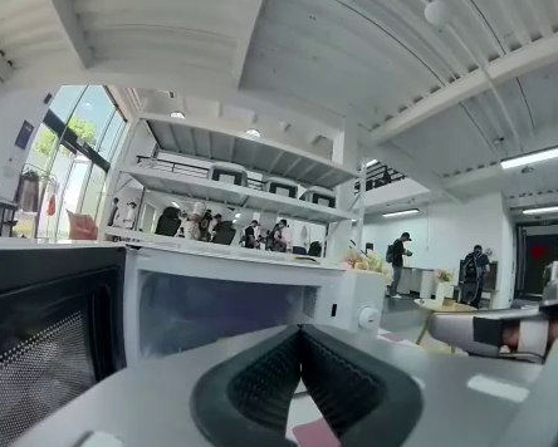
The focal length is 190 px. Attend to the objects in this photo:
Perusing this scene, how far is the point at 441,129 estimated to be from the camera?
1.834m

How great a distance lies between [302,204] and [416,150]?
7.858 feet

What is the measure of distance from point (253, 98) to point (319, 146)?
224.2 cm

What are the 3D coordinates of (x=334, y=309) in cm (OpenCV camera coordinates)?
(9.6, 15.2, 30.2)

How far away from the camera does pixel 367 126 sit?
230.8 cm

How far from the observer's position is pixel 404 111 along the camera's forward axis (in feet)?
5.935

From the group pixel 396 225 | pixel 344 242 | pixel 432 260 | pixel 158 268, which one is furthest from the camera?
pixel 396 225

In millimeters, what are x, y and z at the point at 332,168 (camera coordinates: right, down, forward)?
(475, -503, 1643)

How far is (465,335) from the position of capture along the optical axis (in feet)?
0.264

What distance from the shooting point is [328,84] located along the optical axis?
5.962ft

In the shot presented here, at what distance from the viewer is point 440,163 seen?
2.501m

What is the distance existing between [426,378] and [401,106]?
2.666 metres

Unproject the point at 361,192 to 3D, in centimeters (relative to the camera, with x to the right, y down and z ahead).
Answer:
(76.1, -29.7, 165.2)

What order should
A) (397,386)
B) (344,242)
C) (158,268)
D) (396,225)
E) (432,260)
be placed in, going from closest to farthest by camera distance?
(397,386) < (158,268) < (344,242) < (432,260) < (396,225)

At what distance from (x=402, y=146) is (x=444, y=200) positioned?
2381 mm

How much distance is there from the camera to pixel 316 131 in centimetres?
230.2

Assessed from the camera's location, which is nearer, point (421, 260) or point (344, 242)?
point (344, 242)

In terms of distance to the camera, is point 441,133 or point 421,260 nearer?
point 441,133

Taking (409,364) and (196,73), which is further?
(196,73)

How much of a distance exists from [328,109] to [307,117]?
1.193 ft

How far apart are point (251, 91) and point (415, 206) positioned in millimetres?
4470

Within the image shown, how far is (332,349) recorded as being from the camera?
7.3 centimetres

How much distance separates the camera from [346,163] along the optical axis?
213.9 centimetres
